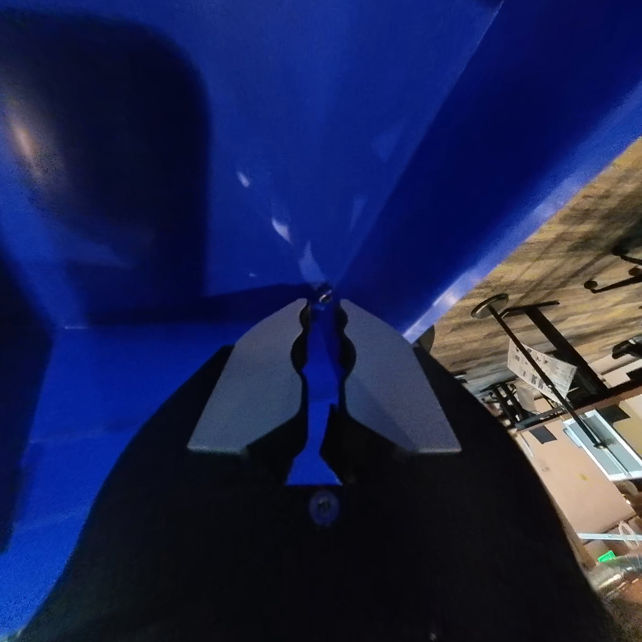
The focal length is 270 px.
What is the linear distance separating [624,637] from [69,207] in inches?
233.20

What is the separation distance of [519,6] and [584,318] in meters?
3.594

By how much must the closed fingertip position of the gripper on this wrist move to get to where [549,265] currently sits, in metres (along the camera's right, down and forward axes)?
(1.358, -0.318, 1.457)

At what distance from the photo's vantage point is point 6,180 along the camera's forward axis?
7.3cm

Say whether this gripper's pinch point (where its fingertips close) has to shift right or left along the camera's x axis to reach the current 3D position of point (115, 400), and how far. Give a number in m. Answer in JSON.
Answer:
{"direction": "left", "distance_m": 0.085}

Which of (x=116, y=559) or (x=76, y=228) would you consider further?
(x=76, y=228)

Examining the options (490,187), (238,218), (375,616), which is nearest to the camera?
(375,616)

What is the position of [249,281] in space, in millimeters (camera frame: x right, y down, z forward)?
(-34, -19, 128)

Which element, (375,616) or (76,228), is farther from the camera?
(76,228)

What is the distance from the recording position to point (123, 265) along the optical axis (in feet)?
0.337

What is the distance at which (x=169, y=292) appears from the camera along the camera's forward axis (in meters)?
0.119

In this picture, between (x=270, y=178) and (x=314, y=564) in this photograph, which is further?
(x=270, y=178)

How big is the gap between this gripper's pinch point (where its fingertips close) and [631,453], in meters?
1.913

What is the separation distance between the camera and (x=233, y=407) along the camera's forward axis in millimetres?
73

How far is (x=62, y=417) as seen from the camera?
0.332 feet

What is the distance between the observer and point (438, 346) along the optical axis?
2.094 m

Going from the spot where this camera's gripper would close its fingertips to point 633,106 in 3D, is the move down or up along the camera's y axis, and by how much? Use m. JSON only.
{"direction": "up", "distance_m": 0.035}

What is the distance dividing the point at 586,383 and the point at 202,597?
90.05 inches

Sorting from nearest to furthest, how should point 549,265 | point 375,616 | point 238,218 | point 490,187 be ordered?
1. point 375,616
2. point 490,187
3. point 238,218
4. point 549,265

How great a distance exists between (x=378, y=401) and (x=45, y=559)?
0.370ft

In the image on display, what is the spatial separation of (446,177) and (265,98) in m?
0.060

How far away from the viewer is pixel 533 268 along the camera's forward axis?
5.154 ft

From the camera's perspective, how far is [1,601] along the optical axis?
76 millimetres

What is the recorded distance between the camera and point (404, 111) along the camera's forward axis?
0.087 meters

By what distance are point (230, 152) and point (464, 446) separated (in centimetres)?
10.5

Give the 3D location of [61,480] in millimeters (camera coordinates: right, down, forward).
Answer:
(-89, 55, 92)

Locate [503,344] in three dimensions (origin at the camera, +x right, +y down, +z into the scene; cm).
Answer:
(172.4, 22.6, 254.1)
